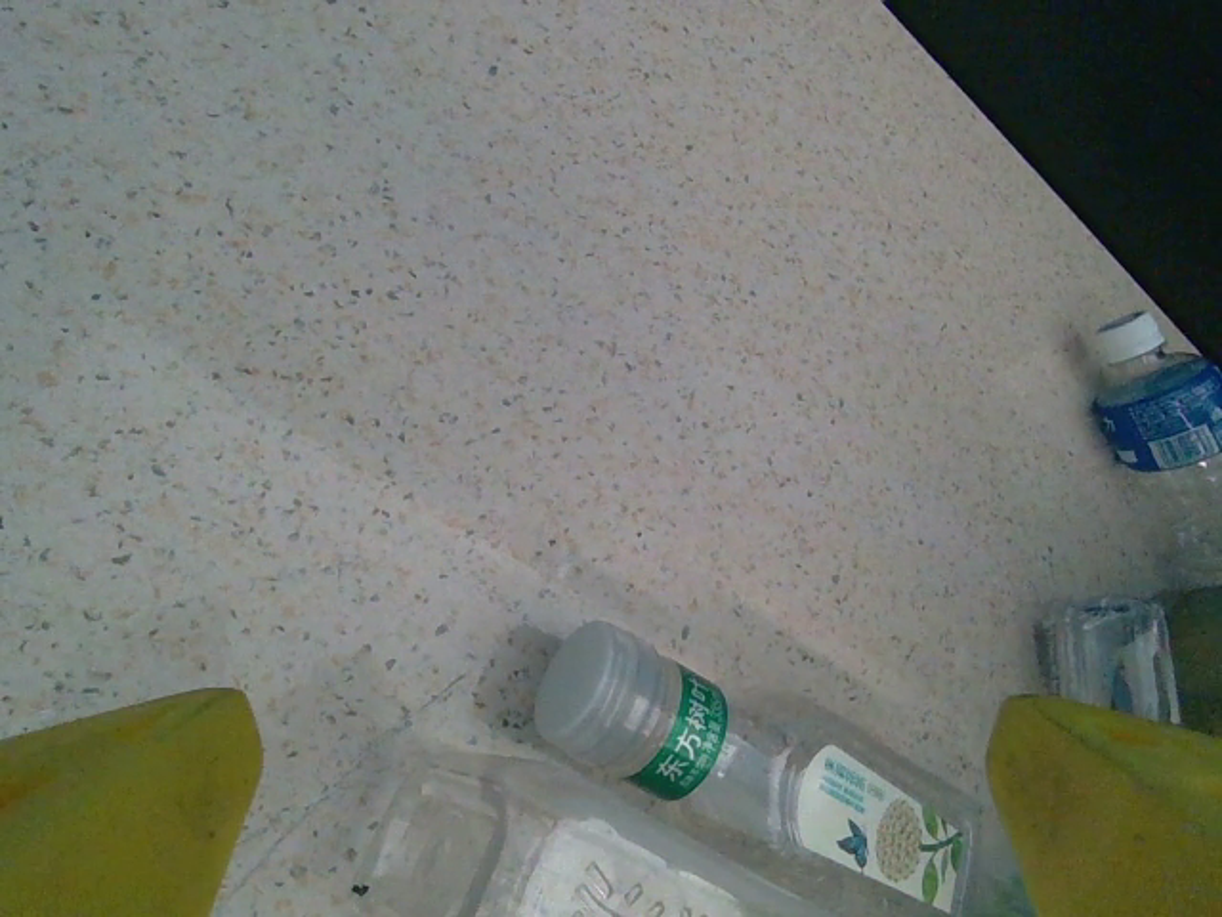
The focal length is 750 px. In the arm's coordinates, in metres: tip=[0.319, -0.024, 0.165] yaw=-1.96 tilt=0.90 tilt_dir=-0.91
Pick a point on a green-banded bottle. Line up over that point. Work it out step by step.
Green-banded bottle: at (726, 742)
Where the gripper would land: (349, 689)
Offset right in the image ≈ 0.102 m
Offset up in the image ≈ -0.015 m
Image right, in the arm's axes = (cos(yaw), sin(yaw)) = (cos(-1.96), sin(-1.96)) = (-0.379, -0.925)
Image up, in the arm's axes = (-sin(yaw), cos(yaw)) = (0.925, -0.379)
Move = offset right × image right + offset up × image up = 0.102 × (-0.379, -0.925) + (-0.015) × (0.925, -0.379) = (-0.053, -0.089) m
Target = tip + move = (0.319, -0.024) + (-0.053, -0.089) = (0.266, -0.113) m
Length of the move = √((-0.053)² + (-0.089)²) = 0.104 m
Lined up to begin with (within 0.02 m)? 0.104 ≥ 0.02, so no
